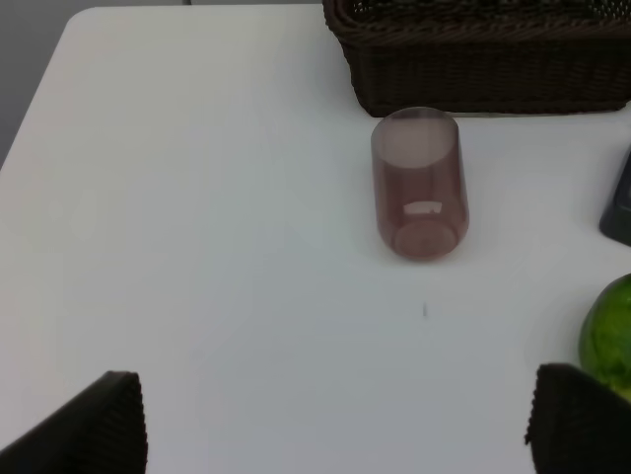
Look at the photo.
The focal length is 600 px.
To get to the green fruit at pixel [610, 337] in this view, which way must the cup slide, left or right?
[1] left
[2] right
2

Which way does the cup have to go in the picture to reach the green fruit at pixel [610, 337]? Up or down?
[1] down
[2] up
1

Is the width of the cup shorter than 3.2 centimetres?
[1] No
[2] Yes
1

